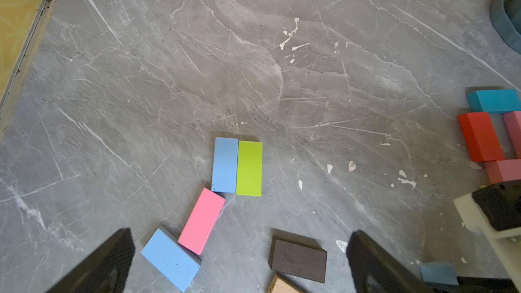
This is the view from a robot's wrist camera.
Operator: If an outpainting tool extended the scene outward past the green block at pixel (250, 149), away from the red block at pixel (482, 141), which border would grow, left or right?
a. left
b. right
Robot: a
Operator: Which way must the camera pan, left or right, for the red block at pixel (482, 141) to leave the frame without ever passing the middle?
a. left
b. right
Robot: a
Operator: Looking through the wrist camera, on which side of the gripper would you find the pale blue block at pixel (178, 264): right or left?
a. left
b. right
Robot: a
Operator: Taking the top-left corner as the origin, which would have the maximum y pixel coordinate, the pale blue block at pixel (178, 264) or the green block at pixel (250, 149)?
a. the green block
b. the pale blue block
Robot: b
